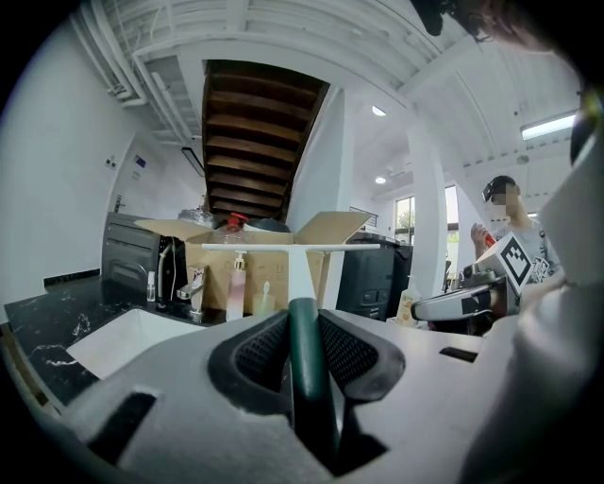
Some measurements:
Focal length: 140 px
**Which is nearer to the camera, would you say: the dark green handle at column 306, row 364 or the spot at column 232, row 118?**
the dark green handle at column 306, row 364

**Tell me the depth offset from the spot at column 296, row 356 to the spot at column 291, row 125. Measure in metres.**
about 1.343 m

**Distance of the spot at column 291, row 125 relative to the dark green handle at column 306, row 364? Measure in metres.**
about 1.979 m

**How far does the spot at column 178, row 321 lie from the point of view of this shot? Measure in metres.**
about 0.324 m

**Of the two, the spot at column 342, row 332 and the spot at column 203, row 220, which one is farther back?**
the spot at column 203, row 220

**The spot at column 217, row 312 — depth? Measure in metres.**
about 0.446 m

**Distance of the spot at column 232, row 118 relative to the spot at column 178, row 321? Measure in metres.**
about 1.965 m

